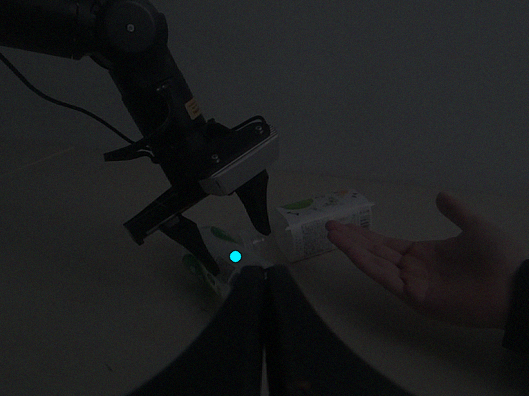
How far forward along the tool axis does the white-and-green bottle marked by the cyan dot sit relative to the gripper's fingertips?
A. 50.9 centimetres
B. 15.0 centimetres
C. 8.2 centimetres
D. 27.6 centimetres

D

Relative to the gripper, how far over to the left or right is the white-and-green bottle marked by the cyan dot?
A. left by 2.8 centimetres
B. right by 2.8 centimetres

A

